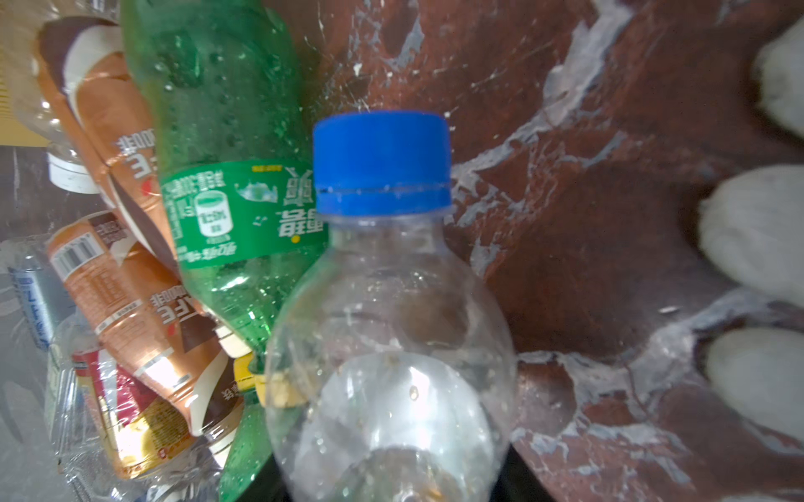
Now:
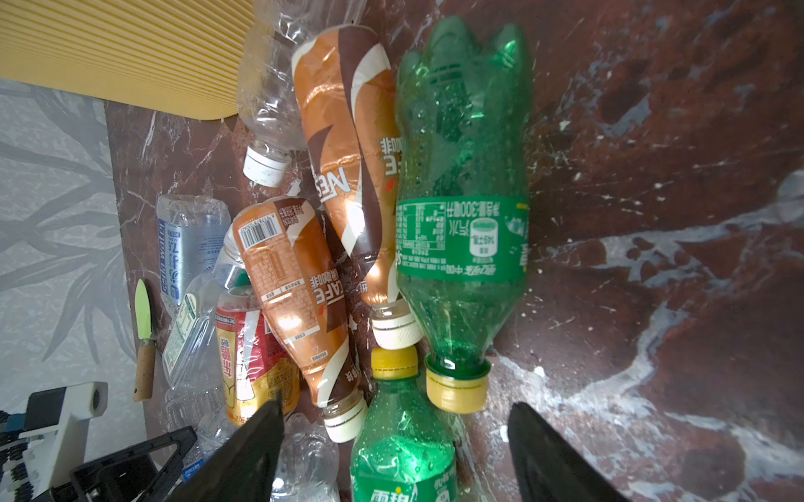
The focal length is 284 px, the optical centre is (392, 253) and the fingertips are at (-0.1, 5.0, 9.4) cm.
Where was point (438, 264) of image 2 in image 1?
[182, 253]
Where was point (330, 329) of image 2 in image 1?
[189, 348]
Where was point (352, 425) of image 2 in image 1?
[233, 444]
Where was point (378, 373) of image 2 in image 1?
[241, 384]
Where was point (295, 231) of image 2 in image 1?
[123, 248]
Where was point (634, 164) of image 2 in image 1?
[423, 96]
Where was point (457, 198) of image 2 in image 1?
[176, 175]
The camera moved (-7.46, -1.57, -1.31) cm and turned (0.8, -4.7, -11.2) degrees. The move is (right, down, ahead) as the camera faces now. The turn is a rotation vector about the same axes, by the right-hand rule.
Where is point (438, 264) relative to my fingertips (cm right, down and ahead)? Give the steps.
In image 1: (182, 253)
Lens distortion: small
Without the rotation = (182, 253) rotated by (-0.8, 4.7, 11.2) degrees = (219, 220)
Parallax in x = 219 - 438 = -219 px
Pixels from centre = 219 - 392 = -173 px
Depth = (focal length × move right - pixels from centre × move ahead) / parallax = (284 × (-7.46) - (-173) × (-1.31)) / (-219) = (-2118.64 - 226.63) / (-219) = -2345.27 / (-219) = 10.7 cm
Right of the camera = (x - centre x) × depth / focal length = (438 - 392) × 10.7 / 284 = 1.7 cm
Down from the camera = (y - centre y) × depth / focal length = (264 - 253) × 10.7 / 284 = 0.4 cm
From the fingertips = (right, down, depth) - fingertips = (1.7, 0.4, 10.7) - (-0.1, 5.0, 9.4) = (1.8, -4.6, 1.3) cm
Between the fingers? no
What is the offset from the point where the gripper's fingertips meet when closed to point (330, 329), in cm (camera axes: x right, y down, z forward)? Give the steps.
In image 1: (189, 348)
Lens distortion: small
Without the rotation = (189, 348) rotated by (-0.8, 4.7, 11.2) degrees = (208, 310)
Parallax in x = 208 - 330 = -122 px
Pixels from centre = 208 - 392 = -184 px
Depth = (focal length × move right - pixels from centre × move ahead) / parallax = (284 × (-7.46) - (-184) × (-1.31)) / (-122) = (-2118.64 - 241.04) / (-122) = -2359.68 / (-122) = 19.3 cm
Right of the camera ≈ -4.2 cm
Down from the camera ≈ 4.9 cm
From the fingertips = (right, down, depth) - fingertips = (-4.2, 4.9, 19.3) - (-0.1, 5.0, 9.4) = (-4.1, -0.1, 9.9) cm
Between the fingers? no
